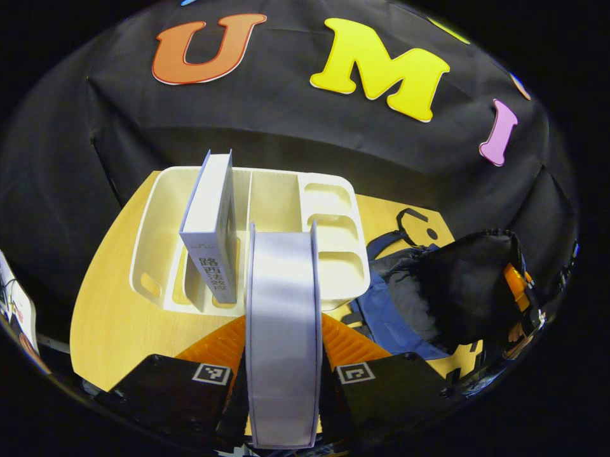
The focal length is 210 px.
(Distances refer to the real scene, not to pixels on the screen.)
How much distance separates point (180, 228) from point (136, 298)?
28.1 centimetres

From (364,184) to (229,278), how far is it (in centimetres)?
53.2

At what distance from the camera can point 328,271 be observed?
0.290m

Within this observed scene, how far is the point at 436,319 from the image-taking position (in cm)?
37.2

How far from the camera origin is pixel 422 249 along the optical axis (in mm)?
472

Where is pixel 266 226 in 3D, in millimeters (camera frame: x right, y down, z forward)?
(-85, -6, 438)

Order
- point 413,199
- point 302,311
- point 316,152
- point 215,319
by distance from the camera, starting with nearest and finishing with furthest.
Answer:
point 302,311, point 215,319, point 316,152, point 413,199

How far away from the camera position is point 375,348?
0.285ft

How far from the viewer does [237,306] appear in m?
0.316

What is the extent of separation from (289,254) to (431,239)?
0.663 metres

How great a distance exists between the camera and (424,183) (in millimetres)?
597

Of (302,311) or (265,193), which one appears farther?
(265,193)

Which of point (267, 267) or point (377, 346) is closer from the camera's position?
point (377, 346)

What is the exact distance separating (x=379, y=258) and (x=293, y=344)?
374 mm

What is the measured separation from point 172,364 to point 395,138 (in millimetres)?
633

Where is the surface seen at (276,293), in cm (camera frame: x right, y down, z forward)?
(-1.7, 4.4, 11.3)

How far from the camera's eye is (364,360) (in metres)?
0.076

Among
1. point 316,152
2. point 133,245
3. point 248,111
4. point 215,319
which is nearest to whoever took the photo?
point 215,319

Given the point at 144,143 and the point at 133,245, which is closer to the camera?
the point at 133,245

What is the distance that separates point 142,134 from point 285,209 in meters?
0.519

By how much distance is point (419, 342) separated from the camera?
1.088 ft

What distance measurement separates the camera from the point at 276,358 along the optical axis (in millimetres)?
89

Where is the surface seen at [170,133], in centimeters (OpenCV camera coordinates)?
(-36.6, -31.0, 41.2)
